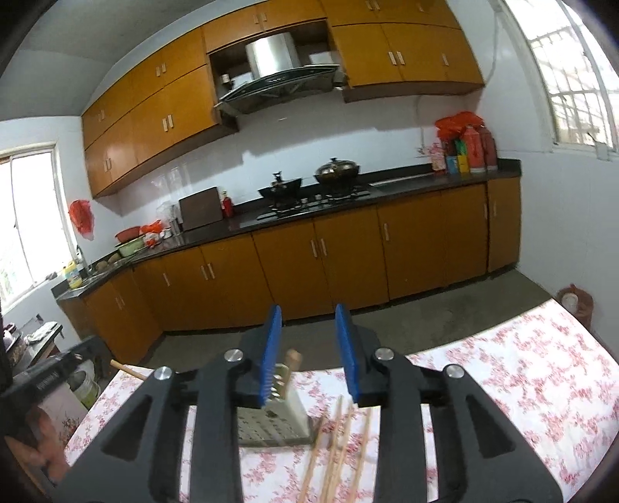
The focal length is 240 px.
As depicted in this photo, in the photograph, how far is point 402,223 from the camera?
133.3 cm

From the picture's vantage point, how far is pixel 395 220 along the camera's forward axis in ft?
4.371

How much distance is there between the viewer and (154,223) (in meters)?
1.955

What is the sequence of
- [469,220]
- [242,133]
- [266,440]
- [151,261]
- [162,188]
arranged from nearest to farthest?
[266,440] < [469,220] < [151,261] < [242,133] < [162,188]

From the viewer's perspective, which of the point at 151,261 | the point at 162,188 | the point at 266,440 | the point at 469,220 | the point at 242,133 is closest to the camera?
the point at 266,440

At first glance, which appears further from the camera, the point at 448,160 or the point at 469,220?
the point at 448,160

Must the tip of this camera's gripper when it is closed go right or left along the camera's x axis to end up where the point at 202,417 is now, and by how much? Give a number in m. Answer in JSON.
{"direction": "left", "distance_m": 0.033}

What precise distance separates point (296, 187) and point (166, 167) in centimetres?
136.2

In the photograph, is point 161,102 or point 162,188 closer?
point 161,102

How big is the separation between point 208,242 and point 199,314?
622 mm

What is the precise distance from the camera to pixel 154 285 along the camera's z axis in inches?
63.05

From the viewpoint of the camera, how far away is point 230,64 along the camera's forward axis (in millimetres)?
1441

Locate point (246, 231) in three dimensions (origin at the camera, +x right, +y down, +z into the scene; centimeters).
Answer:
(-38.0, -12.7, 141.6)

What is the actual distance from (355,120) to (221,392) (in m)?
1.964

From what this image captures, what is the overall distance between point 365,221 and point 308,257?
40.1 cm

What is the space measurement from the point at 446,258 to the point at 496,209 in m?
0.521

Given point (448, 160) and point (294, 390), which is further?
point (448, 160)

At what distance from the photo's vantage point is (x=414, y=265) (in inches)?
56.04

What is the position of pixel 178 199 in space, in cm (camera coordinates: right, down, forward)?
(-121.2, -49.8, 195.1)

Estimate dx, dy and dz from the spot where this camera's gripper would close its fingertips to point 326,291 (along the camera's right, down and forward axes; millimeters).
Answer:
(113, 211, 1394)

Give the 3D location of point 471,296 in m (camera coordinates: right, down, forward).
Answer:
(1.133, 0.305, 1.355)

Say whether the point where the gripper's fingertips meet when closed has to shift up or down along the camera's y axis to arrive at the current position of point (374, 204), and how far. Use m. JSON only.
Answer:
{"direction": "up", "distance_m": 0.311}

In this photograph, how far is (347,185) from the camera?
153.6cm

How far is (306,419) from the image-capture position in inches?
11.67

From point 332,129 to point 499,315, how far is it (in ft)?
5.871

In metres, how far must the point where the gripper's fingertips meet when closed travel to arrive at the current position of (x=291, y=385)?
0.191

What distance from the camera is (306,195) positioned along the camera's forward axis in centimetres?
169.4
